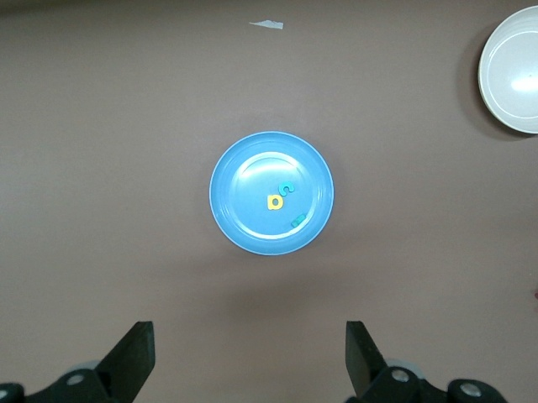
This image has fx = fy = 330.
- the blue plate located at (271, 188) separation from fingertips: 0.382 metres.
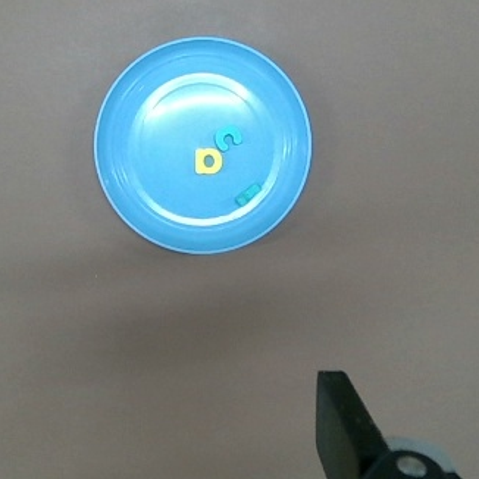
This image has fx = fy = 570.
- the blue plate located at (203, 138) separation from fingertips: 0.384 metres.
